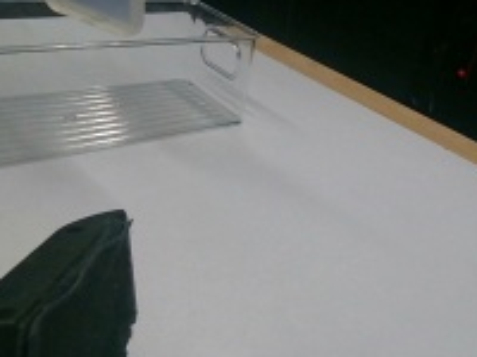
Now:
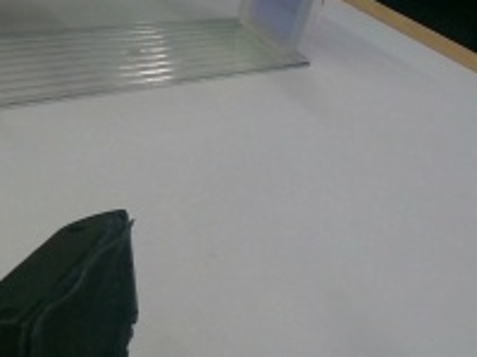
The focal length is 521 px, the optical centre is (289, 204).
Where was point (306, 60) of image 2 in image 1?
[238, 119]
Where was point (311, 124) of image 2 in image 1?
[242, 180]
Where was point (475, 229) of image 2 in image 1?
[395, 271]
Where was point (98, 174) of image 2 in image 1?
[33, 239]
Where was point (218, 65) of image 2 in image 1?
[153, 127]
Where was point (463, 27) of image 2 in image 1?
[399, 76]
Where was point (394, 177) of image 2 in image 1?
[320, 226]
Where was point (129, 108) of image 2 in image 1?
[65, 172]
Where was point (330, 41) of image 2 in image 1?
[262, 99]
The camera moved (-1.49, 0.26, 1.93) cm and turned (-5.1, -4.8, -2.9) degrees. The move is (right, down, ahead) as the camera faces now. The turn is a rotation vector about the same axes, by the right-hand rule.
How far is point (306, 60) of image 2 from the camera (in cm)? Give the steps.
Match in image 1: (238, 119)
Lens distortion: small
Corrected for the turn = (238, 119) rotated by (5.1, 4.8, 2.9) degrees = (287, 70)
Disparity in x = 287 - 306 = -19 px
Pixels from centre = 287 - 289 = -2 px
Depth = (focal length × move right - pixels from centre × move ahead) / disparity = (521 × (-1.49) - (-2) × 1.93) / (-19) = (-776.29 - (-3.86)) / (-19) = -772.43 / (-19) = 40.7 cm
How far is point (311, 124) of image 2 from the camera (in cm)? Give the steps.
Match in image 1: (242, 180)
Lens distortion: small
Corrected for the turn = (242, 180) rotated by (5.1, 4.8, 2.9) degrees = (288, 132)
Disparity in x = 288 - 311 = -23 px
Pixels from centre = 288 - 289 = -1 px
Depth = (focal length × move right - pixels from centre × move ahead) / disparity = (521 × (-1.49) - (-1) × 1.93) / (-23) = (-776.29 - (-1.93)) / (-23) = -774.36 / (-23) = 33.7 cm
